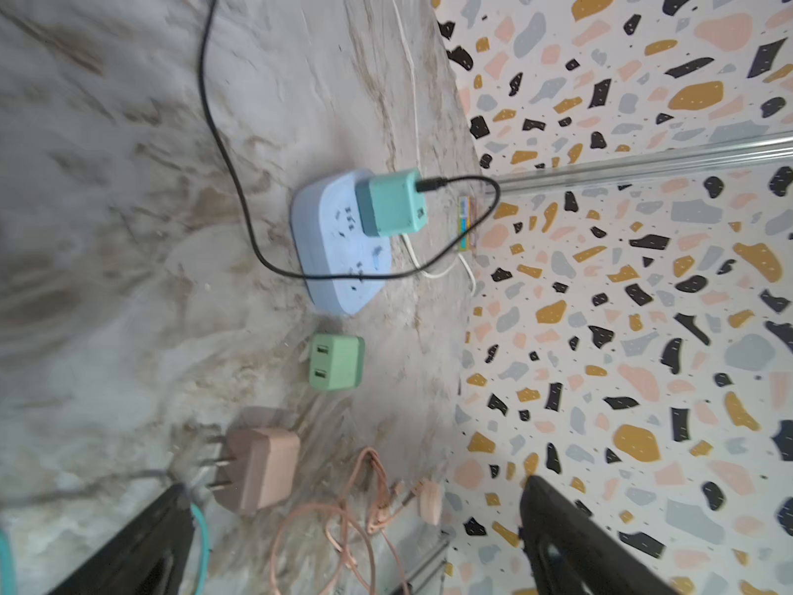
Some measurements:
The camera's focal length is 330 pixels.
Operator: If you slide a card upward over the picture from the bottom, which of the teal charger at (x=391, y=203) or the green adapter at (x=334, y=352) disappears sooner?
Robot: the green adapter
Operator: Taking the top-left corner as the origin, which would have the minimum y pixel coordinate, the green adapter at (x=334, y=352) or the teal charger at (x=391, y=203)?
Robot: the teal charger
